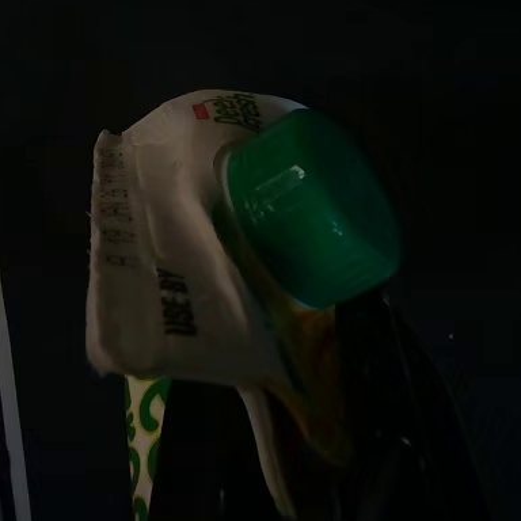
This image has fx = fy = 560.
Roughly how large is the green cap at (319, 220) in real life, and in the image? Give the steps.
Real size: about 2.5 cm
Endpoints: (262, 130), (364, 290)
Size in the image = sqrt((364 - 262)^2 + (290 - 130)^2) = 190 px
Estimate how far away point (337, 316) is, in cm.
7.3
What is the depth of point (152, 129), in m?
0.090
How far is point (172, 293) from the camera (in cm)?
6.2
